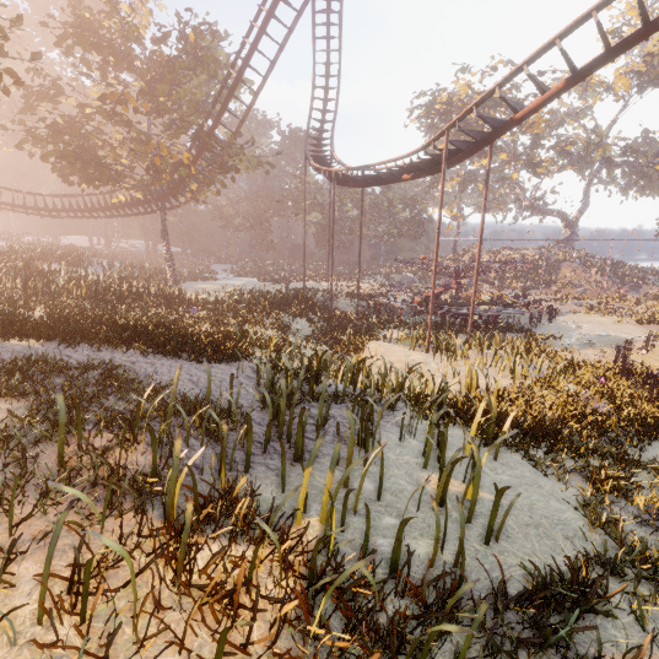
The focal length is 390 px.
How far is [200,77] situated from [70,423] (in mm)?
29131

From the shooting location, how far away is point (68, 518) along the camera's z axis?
377cm

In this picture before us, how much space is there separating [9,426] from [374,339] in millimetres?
16571

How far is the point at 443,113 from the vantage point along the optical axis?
5041 cm

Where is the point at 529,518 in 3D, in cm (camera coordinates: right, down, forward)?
(259, 248, 522)

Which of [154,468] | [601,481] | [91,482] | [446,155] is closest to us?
[91,482]

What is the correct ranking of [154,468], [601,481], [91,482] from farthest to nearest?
[601,481]
[154,468]
[91,482]

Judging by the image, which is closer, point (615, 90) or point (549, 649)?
point (549, 649)

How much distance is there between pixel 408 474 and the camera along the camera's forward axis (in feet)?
19.4

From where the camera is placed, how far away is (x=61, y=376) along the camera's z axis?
25.5 feet

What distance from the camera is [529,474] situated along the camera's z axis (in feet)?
21.4

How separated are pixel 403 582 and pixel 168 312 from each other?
19.8 meters

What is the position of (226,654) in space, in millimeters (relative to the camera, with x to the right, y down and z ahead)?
(-694, 2174, 2494)

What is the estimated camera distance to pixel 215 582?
9.99 ft

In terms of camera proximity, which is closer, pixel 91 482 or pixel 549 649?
pixel 549 649

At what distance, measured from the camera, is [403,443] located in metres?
7.04

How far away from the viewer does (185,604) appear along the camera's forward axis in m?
3.04

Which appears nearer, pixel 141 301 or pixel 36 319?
pixel 36 319

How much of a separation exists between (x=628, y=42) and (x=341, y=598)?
53.9ft

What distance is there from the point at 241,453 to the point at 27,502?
104 inches

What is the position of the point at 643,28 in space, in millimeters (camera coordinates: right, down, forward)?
(8882, -8527, 12157)

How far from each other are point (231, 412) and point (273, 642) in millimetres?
4257

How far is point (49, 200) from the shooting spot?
6026cm
